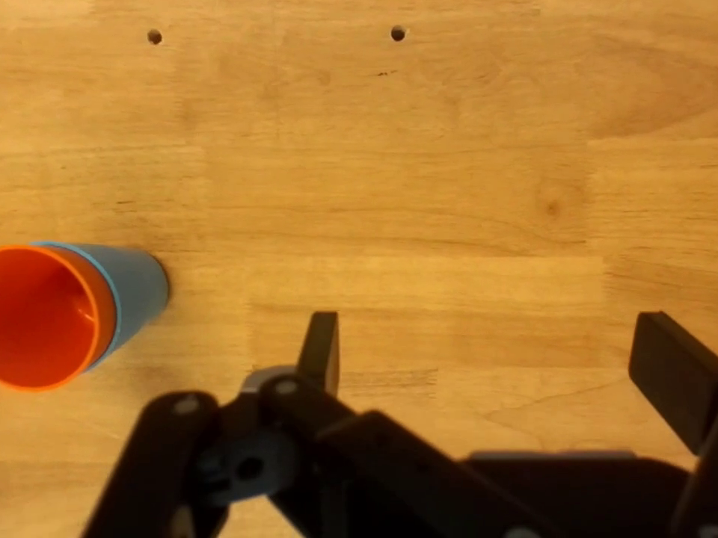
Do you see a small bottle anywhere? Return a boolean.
false
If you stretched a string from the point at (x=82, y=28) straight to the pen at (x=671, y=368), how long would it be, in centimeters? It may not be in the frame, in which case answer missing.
missing
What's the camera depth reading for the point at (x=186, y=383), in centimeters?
40 cm
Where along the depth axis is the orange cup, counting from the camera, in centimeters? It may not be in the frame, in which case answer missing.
35 cm
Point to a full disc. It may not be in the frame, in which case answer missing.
missing
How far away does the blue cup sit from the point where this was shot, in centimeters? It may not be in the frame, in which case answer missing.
34 cm
